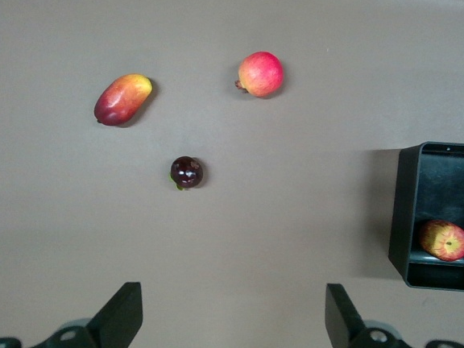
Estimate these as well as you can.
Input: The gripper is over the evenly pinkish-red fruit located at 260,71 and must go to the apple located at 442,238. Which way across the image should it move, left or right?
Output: Right
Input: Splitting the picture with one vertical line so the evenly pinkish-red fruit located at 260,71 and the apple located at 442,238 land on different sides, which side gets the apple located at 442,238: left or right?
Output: Right
